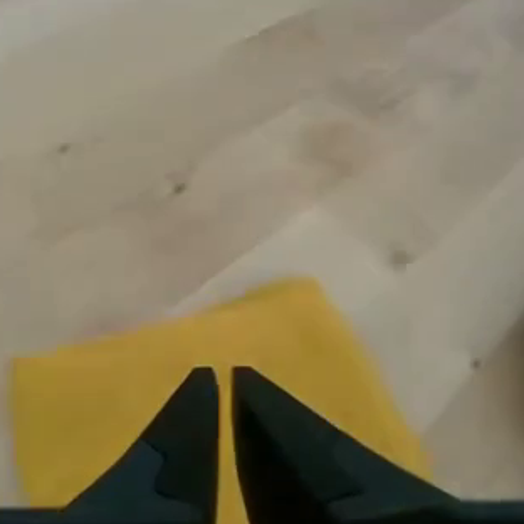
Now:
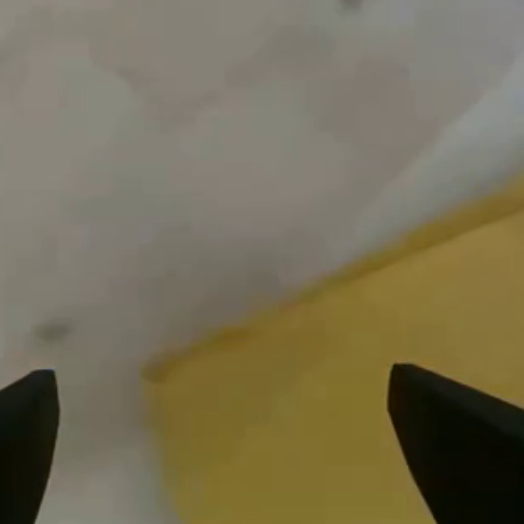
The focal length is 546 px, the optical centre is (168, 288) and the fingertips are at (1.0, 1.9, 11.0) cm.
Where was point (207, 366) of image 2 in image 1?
[53, 371]
